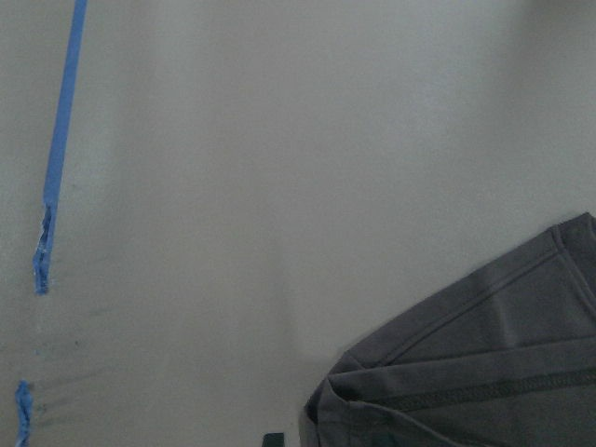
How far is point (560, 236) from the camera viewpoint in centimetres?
24.2

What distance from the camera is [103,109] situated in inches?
11.40

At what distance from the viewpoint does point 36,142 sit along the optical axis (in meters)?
0.28

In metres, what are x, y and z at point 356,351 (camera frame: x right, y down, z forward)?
(0.030, 0.065, 0.223)

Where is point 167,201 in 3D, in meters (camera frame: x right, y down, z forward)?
(-0.079, -0.015, 0.261)

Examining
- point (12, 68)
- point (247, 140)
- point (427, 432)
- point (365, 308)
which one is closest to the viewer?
point (427, 432)

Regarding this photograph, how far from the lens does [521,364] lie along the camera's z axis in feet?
0.71

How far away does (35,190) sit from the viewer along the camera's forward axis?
10.53 inches

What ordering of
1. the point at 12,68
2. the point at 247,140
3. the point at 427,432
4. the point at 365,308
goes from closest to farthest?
1. the point at 427,432
2. the point at 365,308
3. the point at 247,140
4. the point at 12,68

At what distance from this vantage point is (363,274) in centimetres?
24.0

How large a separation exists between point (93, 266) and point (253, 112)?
0.449ft

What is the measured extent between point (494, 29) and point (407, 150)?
12.2cm

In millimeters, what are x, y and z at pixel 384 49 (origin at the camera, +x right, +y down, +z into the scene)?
(60, -123, 302)

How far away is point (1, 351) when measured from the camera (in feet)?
0.76

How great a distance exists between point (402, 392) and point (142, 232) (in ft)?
0.55

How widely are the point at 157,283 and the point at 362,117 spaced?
162 mm

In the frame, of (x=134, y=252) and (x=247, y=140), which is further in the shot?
(x=247, y=140)

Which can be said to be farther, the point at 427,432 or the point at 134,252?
the point at 134,252

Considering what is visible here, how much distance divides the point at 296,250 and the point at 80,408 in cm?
13.7

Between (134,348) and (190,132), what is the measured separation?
136mm

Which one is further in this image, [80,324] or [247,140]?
[247,140]

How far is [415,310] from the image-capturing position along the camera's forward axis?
230mm

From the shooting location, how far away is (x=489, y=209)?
252 mm
